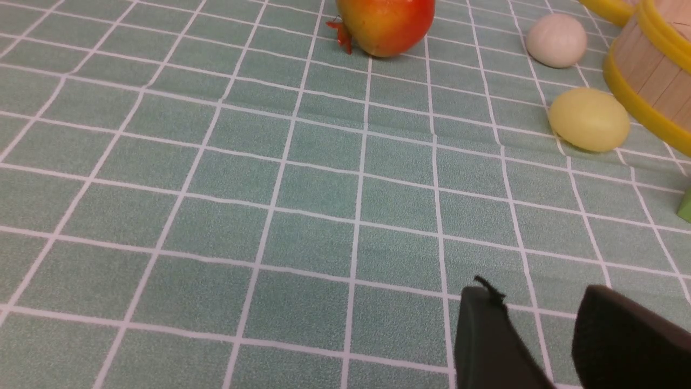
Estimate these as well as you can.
[request] Compute the norm of the vector from the surface at (177,114) to the surface at (154,343). I need it in inches.
[reply] Close to 6.2 in.
[request] How far back from the lens is the surface at (598,66)? I need it in inches.
[reply] The depth is 18.2 in.
[request] Quick check: how far is the surface at (135,206) from the surface at (191,222)? I need it in inches.
[reply] Somewhere around 1.2 in.
[request] how far away is the surface at (154,343) from the camera in this shot
I need it in inches.
[reply] Roughly 8.3 in.
[request] Need depth of the surface at (177,114) from the camera. I need it in inches.
[reply] It's 12.3 in away.
